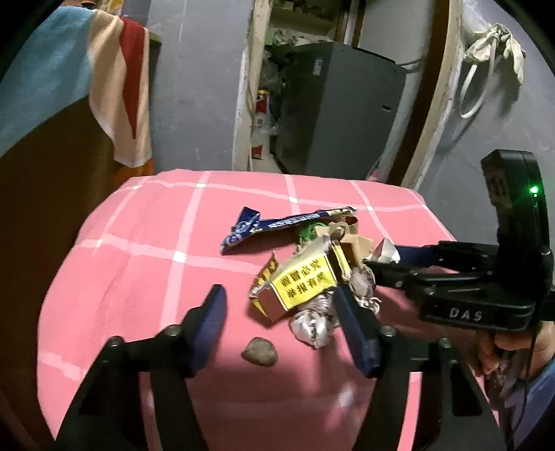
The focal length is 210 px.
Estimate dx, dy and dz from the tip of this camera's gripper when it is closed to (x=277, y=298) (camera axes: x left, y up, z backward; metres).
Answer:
(0.001, -0.001, 0.016)

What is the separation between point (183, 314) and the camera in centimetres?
11.8

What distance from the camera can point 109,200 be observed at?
186mm

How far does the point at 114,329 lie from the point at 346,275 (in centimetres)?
15.0

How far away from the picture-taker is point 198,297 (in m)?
0.130

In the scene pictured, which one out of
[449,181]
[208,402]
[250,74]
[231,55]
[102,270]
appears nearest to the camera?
[208,402]

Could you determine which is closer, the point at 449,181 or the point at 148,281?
the point at 148,281

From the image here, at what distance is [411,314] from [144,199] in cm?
27.0

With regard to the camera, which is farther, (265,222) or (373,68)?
(373,68)

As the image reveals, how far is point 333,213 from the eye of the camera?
18.7 cm

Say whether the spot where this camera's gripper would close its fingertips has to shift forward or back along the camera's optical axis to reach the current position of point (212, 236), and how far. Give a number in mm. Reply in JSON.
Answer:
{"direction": "forward", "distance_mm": 41}

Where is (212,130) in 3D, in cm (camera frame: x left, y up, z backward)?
(17.2, 26.7, -48.5)

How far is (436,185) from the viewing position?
0.749m

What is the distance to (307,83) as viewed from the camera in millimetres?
877

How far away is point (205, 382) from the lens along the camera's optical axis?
9.2 cm

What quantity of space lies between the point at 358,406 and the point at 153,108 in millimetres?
624

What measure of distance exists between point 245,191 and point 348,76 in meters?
0.898

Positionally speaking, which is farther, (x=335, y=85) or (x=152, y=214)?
(x=335, y=85)

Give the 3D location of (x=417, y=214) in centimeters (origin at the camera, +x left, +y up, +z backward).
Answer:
(-20.0, 2.8, -26.1)

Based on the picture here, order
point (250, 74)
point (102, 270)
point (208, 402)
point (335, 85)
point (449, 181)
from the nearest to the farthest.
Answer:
point (208, 402) → point (102, 270) → point (250, 74) → point (449, 181) → point (335, 85)

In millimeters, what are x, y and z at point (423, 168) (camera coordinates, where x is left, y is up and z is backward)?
(-606, 276, -715)

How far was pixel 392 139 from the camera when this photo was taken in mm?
993

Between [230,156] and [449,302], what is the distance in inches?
22.89

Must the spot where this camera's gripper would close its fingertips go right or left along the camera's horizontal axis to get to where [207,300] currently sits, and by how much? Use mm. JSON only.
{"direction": "left", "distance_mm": 36}

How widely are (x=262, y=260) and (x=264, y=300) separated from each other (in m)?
0.055

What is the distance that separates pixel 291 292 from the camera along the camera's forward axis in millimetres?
117

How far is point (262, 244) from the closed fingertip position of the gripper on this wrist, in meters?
0.060
